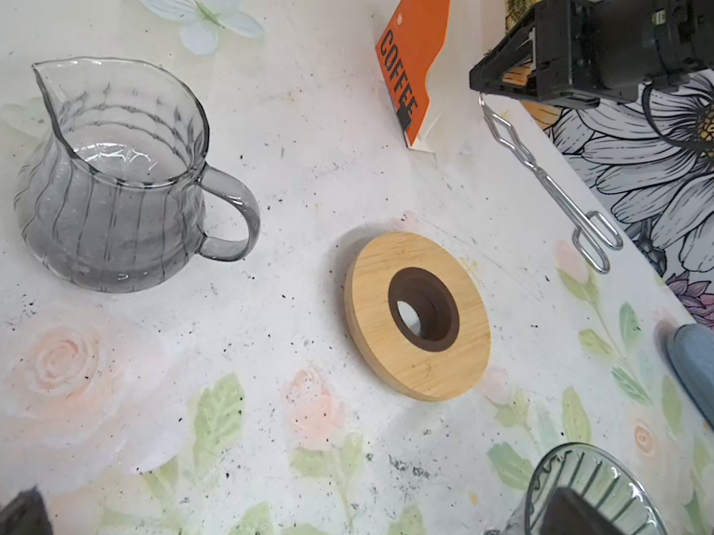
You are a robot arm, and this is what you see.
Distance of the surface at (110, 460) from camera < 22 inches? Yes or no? yes
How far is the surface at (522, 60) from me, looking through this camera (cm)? Looks like 39.8 centimeters.
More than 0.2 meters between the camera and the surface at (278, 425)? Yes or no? yes
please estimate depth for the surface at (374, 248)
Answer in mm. The surface at (374, 248) sits about 378 millimeters away.
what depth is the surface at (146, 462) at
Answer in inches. Its depth is about 10.5 inches.
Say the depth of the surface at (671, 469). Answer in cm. It's about 48.4 centimeters away.
